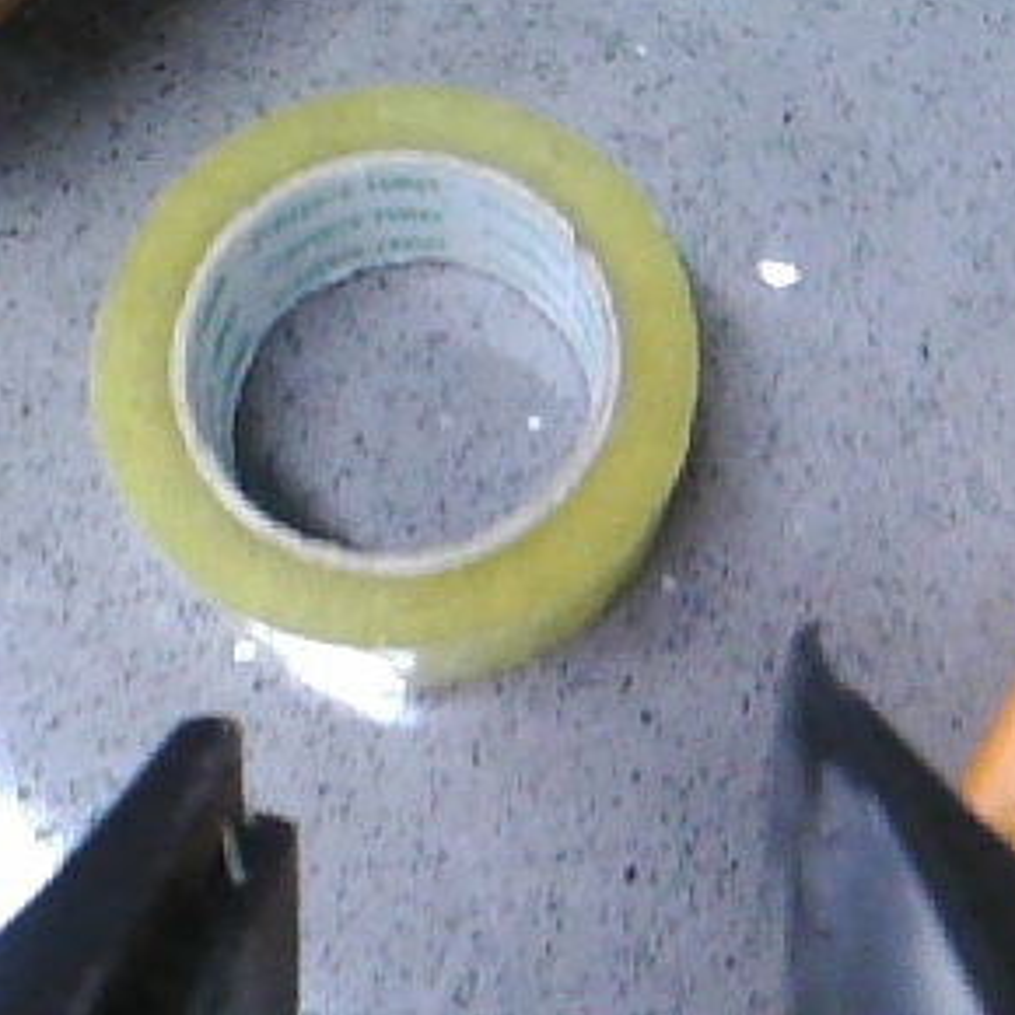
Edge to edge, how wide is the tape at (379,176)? About 10.9 centimetres.
